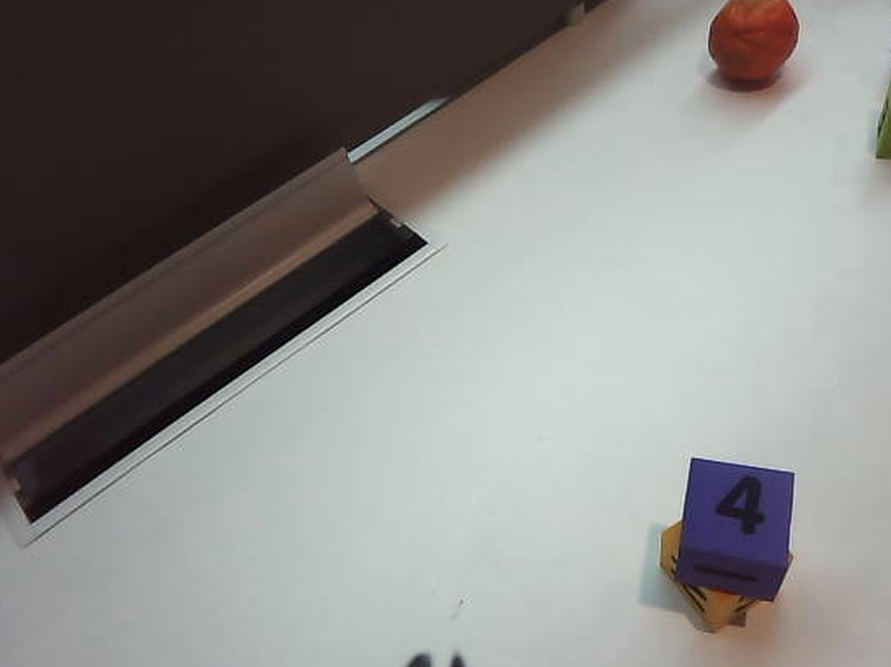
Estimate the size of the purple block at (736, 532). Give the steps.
Actual size ≈ 6.5 cm
Edges: (728, 591), (746, 466)
Apparent size = √((746 − 728)² + (591 − 466)²) = 126 px
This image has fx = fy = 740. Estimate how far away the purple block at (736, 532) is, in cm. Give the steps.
Distance = focal length × actual size ÷ apparent size = 740 × 6.5 ÷ 126 = 38.2 cm
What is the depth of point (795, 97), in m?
0.688
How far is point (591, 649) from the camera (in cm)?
43.5
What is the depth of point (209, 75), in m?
0.564
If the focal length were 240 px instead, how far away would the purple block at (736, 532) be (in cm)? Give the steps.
Distance = focal length × actual size ÷ apparent size = 240 × 6.5 ÷ 126 = 12.4 cm
